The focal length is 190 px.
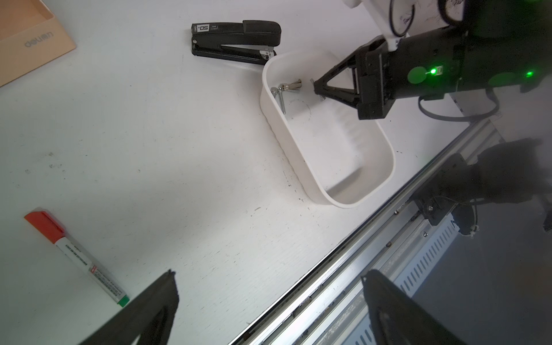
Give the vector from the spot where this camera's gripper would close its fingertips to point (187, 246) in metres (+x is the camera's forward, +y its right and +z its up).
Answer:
(0.163, -0.115, -0.045)

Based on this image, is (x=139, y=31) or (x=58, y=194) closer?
(x=58, y=194)

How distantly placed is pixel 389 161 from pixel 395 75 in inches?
6.09

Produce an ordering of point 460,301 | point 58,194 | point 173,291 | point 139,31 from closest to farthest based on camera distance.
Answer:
1. point 173,291
2. point 58,194
3. point 139,31
4. point 460,301

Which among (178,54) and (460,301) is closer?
(178,54)

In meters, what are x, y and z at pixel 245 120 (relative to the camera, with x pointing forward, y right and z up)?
(0.327, -0.046, 0.078)

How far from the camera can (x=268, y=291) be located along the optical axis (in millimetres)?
275

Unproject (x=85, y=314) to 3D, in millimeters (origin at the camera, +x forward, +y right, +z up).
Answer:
(213, -207, -150)

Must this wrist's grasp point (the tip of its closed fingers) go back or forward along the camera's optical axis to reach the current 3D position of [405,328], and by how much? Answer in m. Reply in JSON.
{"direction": "back", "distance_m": 0.028}

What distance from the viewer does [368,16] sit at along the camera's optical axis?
0.503 m

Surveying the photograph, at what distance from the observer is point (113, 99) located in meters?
0.276

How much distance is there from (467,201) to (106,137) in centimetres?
62.3

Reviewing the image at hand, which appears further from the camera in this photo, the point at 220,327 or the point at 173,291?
the point at 220,327

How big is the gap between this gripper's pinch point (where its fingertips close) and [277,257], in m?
0.207

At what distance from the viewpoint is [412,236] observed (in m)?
0.373

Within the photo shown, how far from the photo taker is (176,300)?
9.4 cm

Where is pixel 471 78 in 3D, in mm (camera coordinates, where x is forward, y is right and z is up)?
(176, 182, 79)

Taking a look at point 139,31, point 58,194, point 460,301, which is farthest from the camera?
point 460,301

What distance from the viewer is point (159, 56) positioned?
312mm

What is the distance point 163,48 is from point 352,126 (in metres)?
0.353

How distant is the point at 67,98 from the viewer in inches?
10.22

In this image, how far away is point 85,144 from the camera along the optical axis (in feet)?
0.829

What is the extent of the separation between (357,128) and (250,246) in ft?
0.899

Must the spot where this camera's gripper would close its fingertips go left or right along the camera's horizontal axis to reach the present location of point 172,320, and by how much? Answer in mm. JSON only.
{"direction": "left", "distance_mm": 47}

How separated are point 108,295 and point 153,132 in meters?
0.197

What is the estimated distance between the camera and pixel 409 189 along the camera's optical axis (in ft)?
1.310

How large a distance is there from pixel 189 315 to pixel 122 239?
122 mm
